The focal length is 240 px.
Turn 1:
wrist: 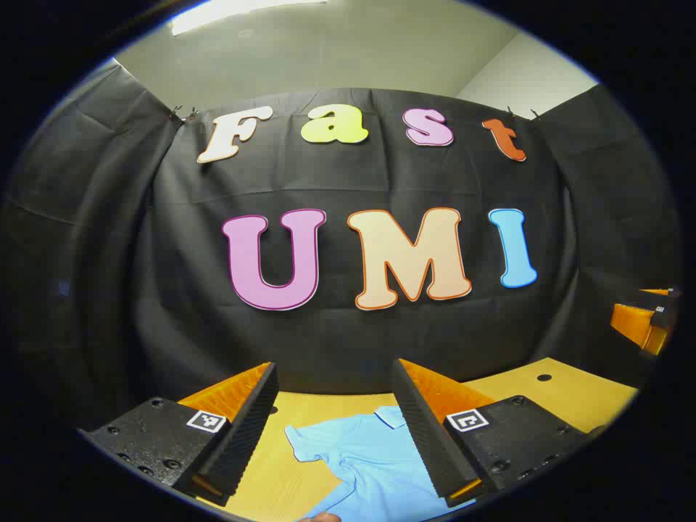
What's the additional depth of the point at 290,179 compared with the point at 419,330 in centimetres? about 8.9 cm
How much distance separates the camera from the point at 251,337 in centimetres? about 57.6 cm
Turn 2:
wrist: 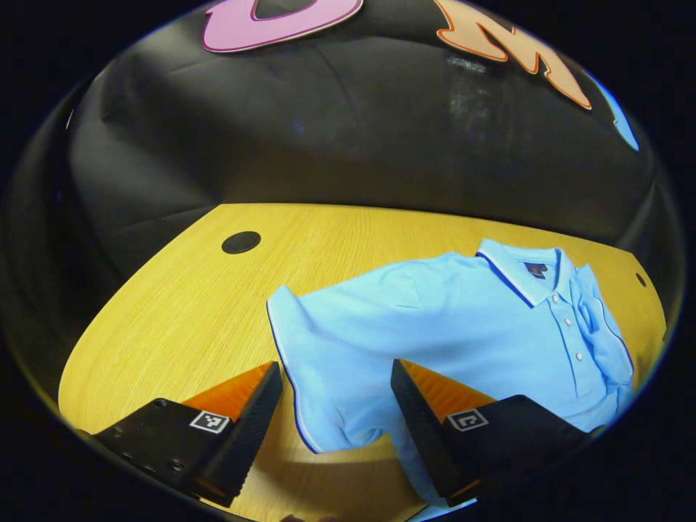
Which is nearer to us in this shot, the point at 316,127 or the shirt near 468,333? the shirt near 468,333
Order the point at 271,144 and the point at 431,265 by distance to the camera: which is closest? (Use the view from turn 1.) the point at 431,265
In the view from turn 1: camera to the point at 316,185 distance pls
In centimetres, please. about 65.8 cm
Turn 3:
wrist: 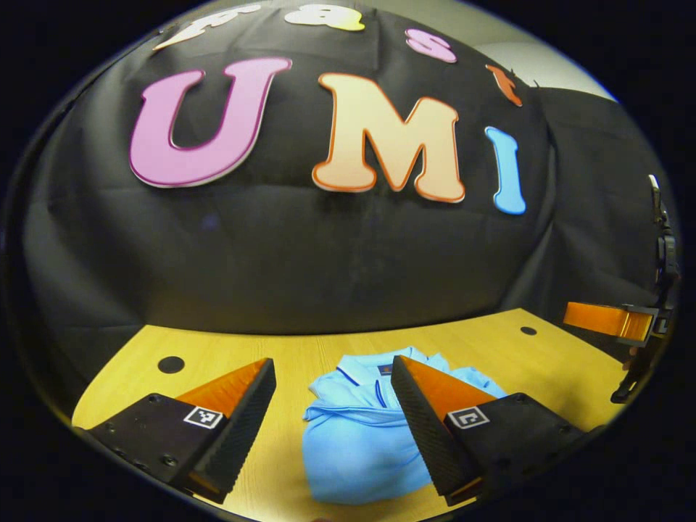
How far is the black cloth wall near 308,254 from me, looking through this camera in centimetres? about 38.3 cm
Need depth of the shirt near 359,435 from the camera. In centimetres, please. about 20.2 cm
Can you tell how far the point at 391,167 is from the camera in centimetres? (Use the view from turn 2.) about 28.5 cm
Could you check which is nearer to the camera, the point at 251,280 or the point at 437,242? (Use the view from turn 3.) the point at 251,280
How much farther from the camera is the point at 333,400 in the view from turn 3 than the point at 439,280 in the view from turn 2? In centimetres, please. 4.9 cm
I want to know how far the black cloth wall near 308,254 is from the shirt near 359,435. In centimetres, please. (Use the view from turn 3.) about 31.9 cm
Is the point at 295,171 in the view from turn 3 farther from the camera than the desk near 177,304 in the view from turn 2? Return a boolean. true
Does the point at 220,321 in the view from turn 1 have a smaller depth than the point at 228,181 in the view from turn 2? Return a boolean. false
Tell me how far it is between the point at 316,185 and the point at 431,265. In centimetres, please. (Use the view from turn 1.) about 42.3 cm
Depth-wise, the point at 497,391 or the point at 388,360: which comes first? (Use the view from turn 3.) the point at 497,391
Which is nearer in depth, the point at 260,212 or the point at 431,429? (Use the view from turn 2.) the point at 431,429
